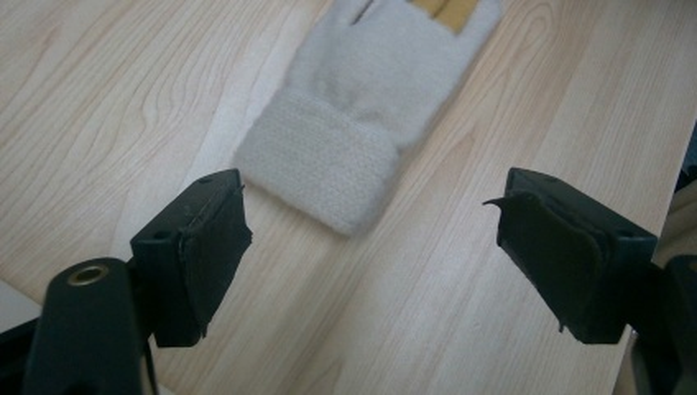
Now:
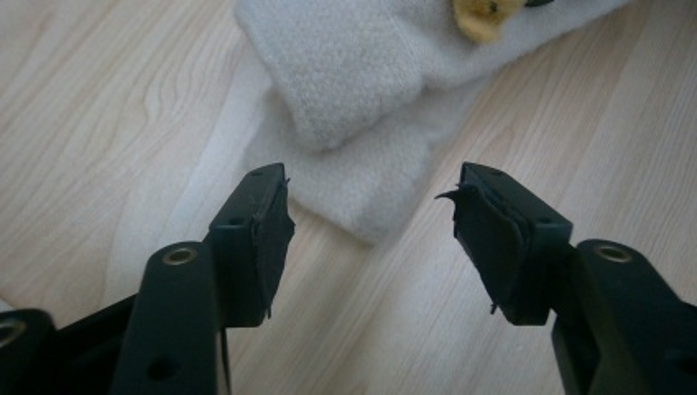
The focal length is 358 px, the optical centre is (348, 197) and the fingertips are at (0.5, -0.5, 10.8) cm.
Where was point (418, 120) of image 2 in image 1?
[388, 128]
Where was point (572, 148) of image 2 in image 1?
[525, 153]
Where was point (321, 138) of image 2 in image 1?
[301, 143]
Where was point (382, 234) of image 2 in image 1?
[356, 227]
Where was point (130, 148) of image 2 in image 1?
[130, 152]
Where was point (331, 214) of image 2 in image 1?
[311, 210]
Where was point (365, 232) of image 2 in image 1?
[341, 225]
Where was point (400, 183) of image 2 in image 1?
[371, 182]
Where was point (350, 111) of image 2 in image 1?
[326, 119]
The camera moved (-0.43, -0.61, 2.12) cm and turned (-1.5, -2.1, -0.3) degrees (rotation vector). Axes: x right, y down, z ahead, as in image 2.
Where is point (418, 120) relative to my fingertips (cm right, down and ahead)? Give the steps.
Same point in image 1: (388, 128)
Lens distortion: small
With the camera's turn undone = (388, 128) rotated by (1.5, 2.1, 0.3) degrees = (402, 118)
Parallax in x = 402 - 418 = -16 px
Pixels from centre = 402 - 348 = 54 px
Depth = (focal length × move right - pixels from centre × move ahead) / parallax = (358 × (-0.43) - 54 × 2.12) / (-16) = (-153.94 - 114.48) / (-16) = -268.42 / (-16) = 16.8 cm
Right of the camera = (x - centre x) × depth / focal length = (418 - 348) × 16.8 / 358 = 3.3 cm
Down from the camera = (y - centre y) × depth / focal length = (120 - 197) × 16.8 / 358 = -3.6 cm
Offset = (right, down, depth) - fingertips = (3.3, -3.6, 16.8) - (0.5, -0.5, 10.8) = (2.8, -3.1, 6.0) cm
Would closing now pinch that exact spot? no
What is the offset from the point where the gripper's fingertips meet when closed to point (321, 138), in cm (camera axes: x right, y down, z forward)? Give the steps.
Same point in image 1: (301, 143)
Lens distortion: small
With the camera's turn undone = (301, 143) rotated by (1.5, 2.1, 0.3) degrees = (314, 133)
Parallax in x = 314 - 321 = -7 px, too small to triangulate
Estimated depth ≈ 15.3 cm
Right of the camera = (x - centre x) × depth / focal length = (321 - 348) × 15.3 / 358 = -1.2 cm
Down from the camera = (y - centre y) × depth / focal length = (138 - 197) × 15.3 / 358 = -2.5 cm
Offset = (right, down, depth) - fingertips = (-1.2, -2.5, 15.3) - (0.5, -0.5, 10.8) = (-1.7, -2.0, 4.5) cm
Would closing now pinch that exact spot? no
